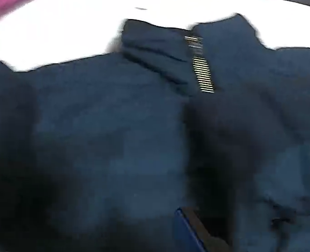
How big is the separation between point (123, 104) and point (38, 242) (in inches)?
5.72

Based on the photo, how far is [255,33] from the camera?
1.099 ft

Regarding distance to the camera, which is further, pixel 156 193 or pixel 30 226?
pixel 156 193

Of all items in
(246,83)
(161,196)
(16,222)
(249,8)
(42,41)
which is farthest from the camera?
(249,8)

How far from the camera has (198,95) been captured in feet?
0.883

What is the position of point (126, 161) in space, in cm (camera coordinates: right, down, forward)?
(-2.2, 2.8, 21.8)

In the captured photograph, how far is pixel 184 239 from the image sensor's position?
10.4 centimetres

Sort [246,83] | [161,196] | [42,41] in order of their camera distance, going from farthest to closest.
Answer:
1. [42,41]
2. [246,83]
3. [161,196]

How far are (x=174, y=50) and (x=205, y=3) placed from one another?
27.2 cm

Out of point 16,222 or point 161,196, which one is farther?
point 161,196

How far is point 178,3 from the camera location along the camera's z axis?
1.614 ft

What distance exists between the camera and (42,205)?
0.590 feet

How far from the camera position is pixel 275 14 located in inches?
19.71

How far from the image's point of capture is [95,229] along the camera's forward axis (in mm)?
175

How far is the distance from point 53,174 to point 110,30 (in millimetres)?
291

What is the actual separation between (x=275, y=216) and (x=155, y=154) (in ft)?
0.355

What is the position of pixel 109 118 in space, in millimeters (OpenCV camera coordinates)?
(-40, -7, 246)

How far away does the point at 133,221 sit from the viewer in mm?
183

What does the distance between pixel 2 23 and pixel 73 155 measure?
30.8cm

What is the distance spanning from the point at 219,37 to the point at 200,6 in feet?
0.715

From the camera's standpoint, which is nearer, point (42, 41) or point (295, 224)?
point (295, 224)

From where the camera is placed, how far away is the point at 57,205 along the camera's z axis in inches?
7.17

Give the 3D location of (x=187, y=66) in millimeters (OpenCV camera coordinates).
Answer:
(37, -63, 294)
